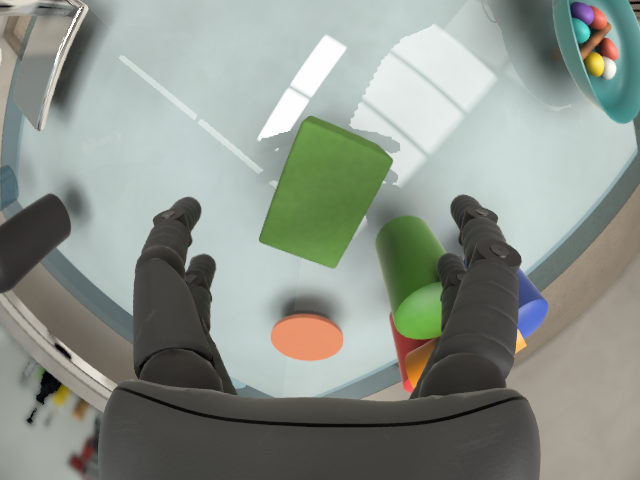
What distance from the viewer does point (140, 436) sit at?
0.023m

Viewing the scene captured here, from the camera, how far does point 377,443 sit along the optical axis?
25 millimetres

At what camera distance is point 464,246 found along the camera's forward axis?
91 mm

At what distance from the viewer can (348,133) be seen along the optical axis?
0.163 meters

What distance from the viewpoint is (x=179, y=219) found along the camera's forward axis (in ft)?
0.334

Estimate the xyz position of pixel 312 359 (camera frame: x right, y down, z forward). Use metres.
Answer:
(-0.010, 0.160, 0.323)

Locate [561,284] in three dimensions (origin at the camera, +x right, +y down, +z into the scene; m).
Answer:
(1.824, 0.336, 1.337)

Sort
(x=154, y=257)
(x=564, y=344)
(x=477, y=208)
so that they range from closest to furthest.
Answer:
(x=154, y=257) → (x=477, y=208) → (x=564, y=344)

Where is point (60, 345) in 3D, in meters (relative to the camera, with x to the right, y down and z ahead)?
(-0.529, 0.215, 0.305)

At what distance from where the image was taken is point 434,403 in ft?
0.109

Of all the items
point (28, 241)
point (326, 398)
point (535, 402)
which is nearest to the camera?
point (326, 398)

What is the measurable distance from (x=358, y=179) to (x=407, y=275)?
0.069 metres

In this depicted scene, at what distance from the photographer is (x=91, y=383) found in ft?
1.162

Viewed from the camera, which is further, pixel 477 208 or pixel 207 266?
pixel 207 266

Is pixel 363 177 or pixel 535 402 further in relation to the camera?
pixel 535 402

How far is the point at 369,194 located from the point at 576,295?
8.372 ft

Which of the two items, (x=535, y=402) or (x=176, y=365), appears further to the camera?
(x=535, y=402)

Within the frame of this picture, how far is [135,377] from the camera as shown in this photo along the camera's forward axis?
0.519 m

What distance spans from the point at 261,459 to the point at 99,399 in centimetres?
62.8

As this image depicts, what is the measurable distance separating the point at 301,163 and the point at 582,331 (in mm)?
2978

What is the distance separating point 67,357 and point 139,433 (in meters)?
0.598

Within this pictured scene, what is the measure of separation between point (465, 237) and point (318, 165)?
93 millimetres

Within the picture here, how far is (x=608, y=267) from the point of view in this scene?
1.259 metres
